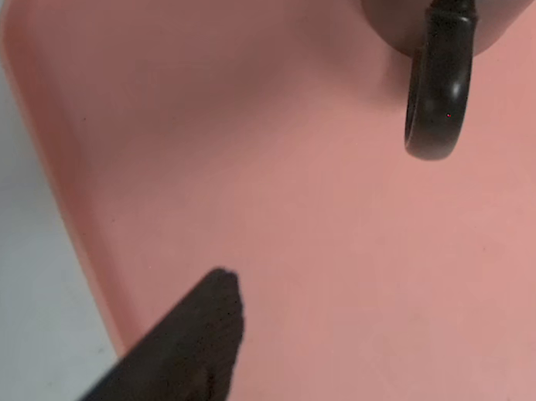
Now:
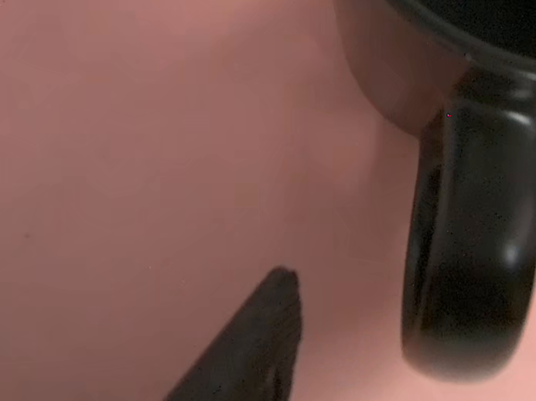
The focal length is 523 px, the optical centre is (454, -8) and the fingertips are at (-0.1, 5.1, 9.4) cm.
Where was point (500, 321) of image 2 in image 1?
[452, 115]
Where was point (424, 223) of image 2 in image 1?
[416, 80]
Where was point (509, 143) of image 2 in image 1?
[457, 31]
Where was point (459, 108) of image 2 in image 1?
[431, 15]
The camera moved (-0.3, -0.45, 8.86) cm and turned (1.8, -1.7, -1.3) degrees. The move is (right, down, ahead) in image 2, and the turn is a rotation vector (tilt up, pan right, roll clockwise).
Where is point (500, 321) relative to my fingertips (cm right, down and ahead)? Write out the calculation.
Same point in image 1: (452, 115)
Lens distortion: small
Without the rotation = (452, 115) rotated by (-1.8, 1.7, 1.3) degrees = (465, 133)
Shift in y = 133 - 321 = -188 px
Pixels from centre = 133 - (-8) = 141 px
Depth = (focal length · move down - pixels from centre · move ahead) / shift = (523 · (-0.45) - 141 · 8.86) / (-188) = (-235.35 - 1249.26) / (-188) = -1484.61 / (-188) = 7.9 cm
Right of the camera ≈ 0.7 cm
Down from the camera ≈ 4.7 cm
From the fingertips = (right, down, depth) - fingertips = (0.7, 4.7, 7.9) - (-0.1, 5.1, 9.4) = (0.8, -0.4, -1.5) cm
If I closed now, would that point be between the fingertips? maybe
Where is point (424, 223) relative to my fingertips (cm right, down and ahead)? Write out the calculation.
Same point in image 1: (416, 80)
Lens distortion: small
Without the rotation = (416, 80) rotated by (-1.8, 1.7, 1.3) degrees = (429, 96)
Shift in y = 96 - 223 = -127 px
Pixels from centre = 96 - (-8) = 104 px
Depth = (focal length · move down - pixels from centre · move ahead) / shift = (523 · (-0.45) - 104 · 8.86) / (-127) = (-235.35 - 921.44) / (-127) = -1156.79 / (-127) = 9.1 cm
Right of the camera ≈ -0.5 cm
Down from the camera ≈ 3.8 cm
From the fingertips = (right, down, depth) - fingertips = (-0.5, 3.8, 9.1) - (-0.1, 5.1, 9.4) = (-0.4, -1.3, -0.3) cm
If I closed now, would that point be between the fingertips? maybe
